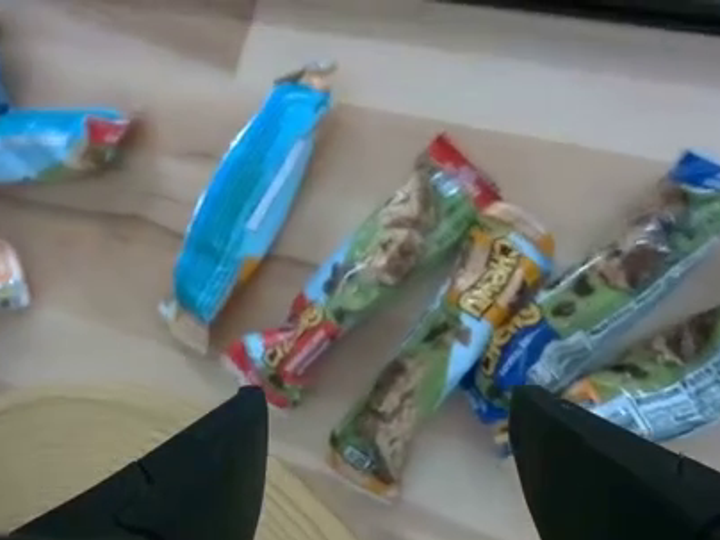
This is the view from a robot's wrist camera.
How wide should I open the fingers to get around the blue bar, in centimeters? Format: JSON Answer: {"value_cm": 3.7}
What's the biggest dimension of the blue bar, in centimeters? Format: JSON Answer: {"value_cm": 13.9}
camera to the blue bar distance pls
(in centimeters) Format: JSON Answer: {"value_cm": 24.6}
Is it the Granola Bars or the woven mat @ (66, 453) that's farther from the camera? Format: JSON Answer: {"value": "woven mat"}
how far away is the Granola Bars @ (450, 330) from the woven mat
(in centimeters) Format: JSON Answer: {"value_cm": 20.2}
